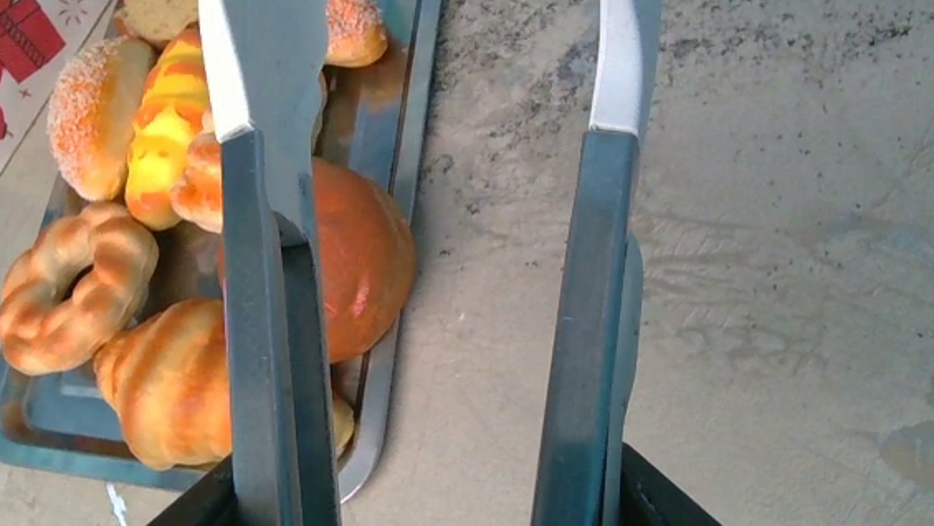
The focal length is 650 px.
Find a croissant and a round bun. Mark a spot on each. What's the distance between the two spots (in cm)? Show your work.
Croissant: at (162, 374), depth ~ 29.5 cm
Round bun: at (96, 96), depth ~ 38.0 cm
Difference across the image ~ 16.5 cm
Depth difference = 38.0 - 29.5 = 8.5 cm
Straight-line distance = sqrt(difference across the image**2 + depth difference**2) = sqrt(16.5**2 + 8.5**2) = 18.6 cm
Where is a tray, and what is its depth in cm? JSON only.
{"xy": [52, 422], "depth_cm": 37.1}
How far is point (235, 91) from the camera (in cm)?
9.6
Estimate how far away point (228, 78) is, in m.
0.097
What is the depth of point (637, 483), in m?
0.081
